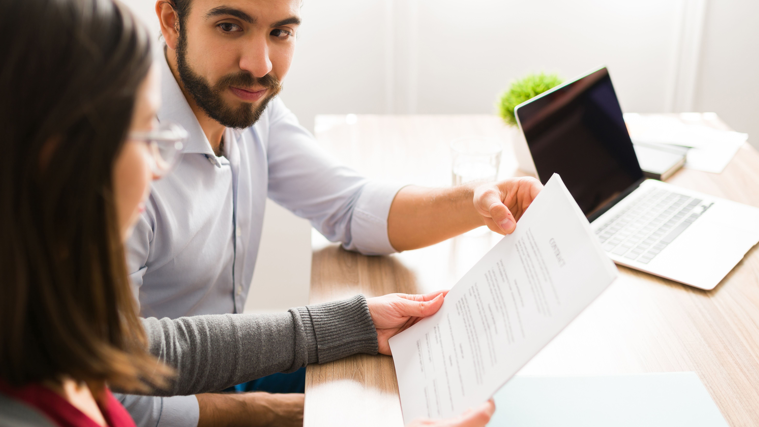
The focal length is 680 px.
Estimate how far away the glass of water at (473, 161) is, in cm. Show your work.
Edges: (450, 149), (502, 149)
Physical span ≈ 9.1 cm
Span in pixels = 502 - 450 = 52 px
Depth = focal length × physical span / span in pixels = 680 × 9.1 / 52 = 119.0 cm
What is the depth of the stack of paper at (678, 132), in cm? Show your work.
Edges: (623, 114), (741, 145)
Physical span ≈ 27.4 cm
Span in pixels = √((741 - 623)² + (145 - 114)²) = 122 px
Depth = focal length × physical span / span in pixels = 680 × 27.4 / 122 = 152.7 cm
